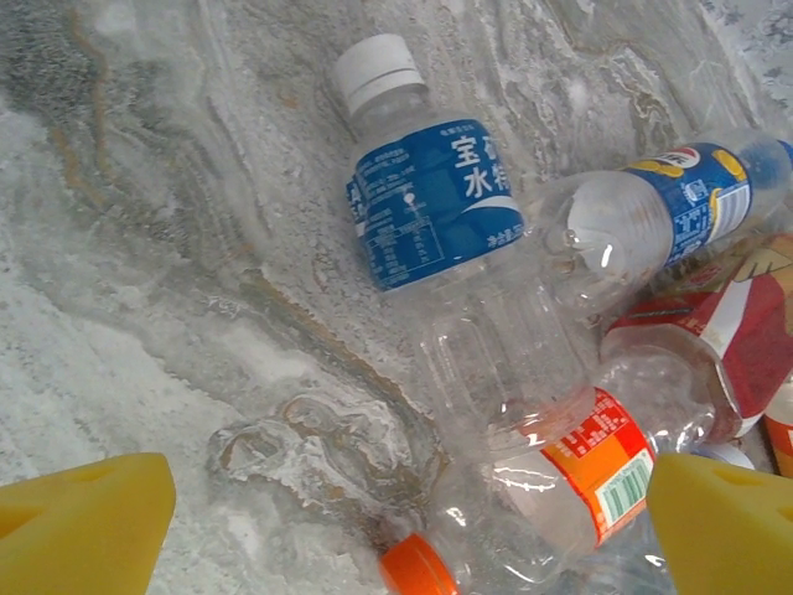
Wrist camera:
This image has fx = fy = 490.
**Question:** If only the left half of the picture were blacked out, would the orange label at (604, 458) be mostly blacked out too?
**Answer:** no

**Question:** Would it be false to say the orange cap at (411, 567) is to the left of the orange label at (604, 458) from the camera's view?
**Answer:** no

